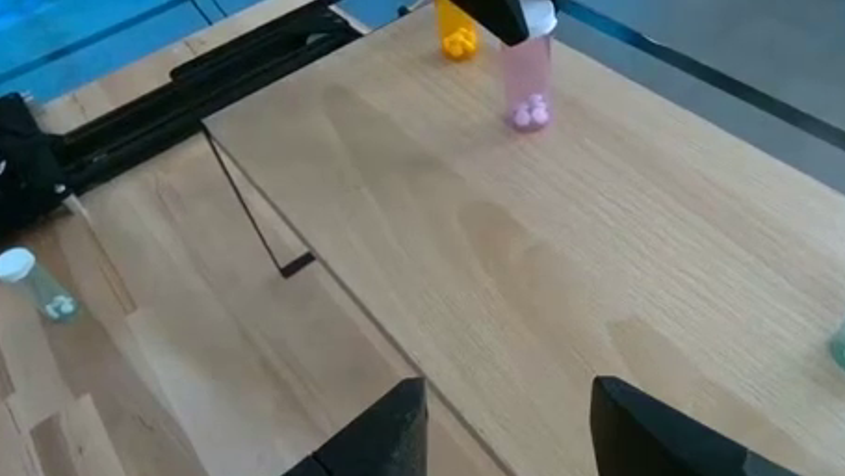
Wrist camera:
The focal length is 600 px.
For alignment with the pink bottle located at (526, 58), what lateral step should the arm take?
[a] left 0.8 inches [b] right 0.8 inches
b

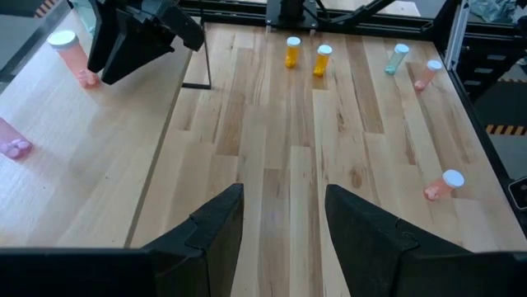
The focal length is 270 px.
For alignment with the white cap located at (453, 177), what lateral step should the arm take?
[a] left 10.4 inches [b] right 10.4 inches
b

